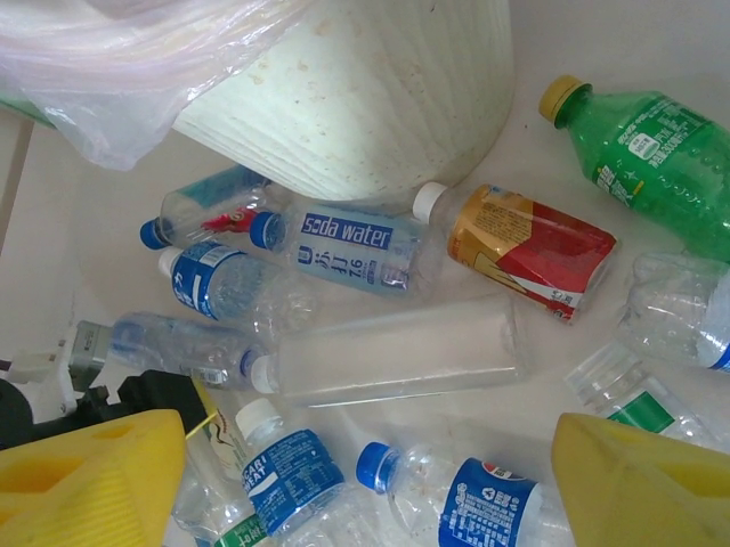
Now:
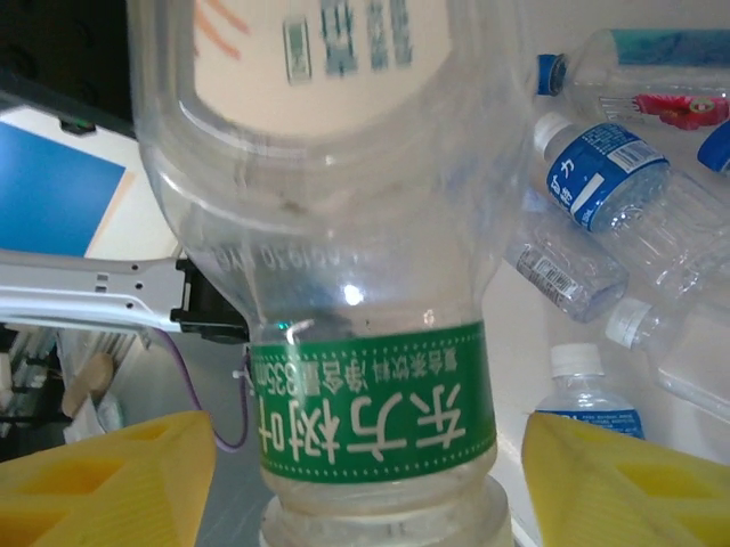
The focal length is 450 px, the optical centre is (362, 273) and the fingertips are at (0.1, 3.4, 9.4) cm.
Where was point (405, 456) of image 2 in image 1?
out of view
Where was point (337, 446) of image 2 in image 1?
out of view
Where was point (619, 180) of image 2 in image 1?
[210, 274]
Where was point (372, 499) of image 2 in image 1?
out of view
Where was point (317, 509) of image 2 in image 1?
out of view
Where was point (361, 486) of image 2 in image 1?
out of view
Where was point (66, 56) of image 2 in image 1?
out of view
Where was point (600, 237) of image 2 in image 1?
[226, 322]
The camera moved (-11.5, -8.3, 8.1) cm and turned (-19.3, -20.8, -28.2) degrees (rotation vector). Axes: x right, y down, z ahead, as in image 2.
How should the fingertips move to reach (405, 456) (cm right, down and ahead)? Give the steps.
Same point in image 1: out of view, so can't triangulate
Estimated depth ≈ 7.7 cm
Right of the camera = (x - centre x) * depth / focal length = (405 - 362) * 7.7 / 450 = 0.7 cm
Down from the camera = (y - centre y) * depth / focal length = (456 - 273) * 7.7 / 450 = 3.1 cm
Offset = (right, down, depth) - fingertips = (0.7, 3.1, 7.7) - (0.1, 3.4, 9.4) = (0.6, -0.3, -1.7) cm
If I closed now, would that point be between the fingertips? yes
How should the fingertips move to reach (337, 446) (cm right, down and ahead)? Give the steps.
Same point in image 1: out of view, so can't triangulate
Estimated depth ≈ 7.7 cm
Right of the camera = (x - centre x) * depth / focal length = (337 - 362) * 7.7 / 450 = -0.4 cm
Down from the camera = (y - centre y) * depth / focal length = (446 - 273) * 7.7 / 450 = 3.0 cm
Offset = (right, down, depth) - fingertips = (-0.4, 3.0, 7.7) - (0.1, 3.4, 9.4) = (-0.5, -0.4, -1.7) cm
If I closed now, would that point be between the fingertips? maybe
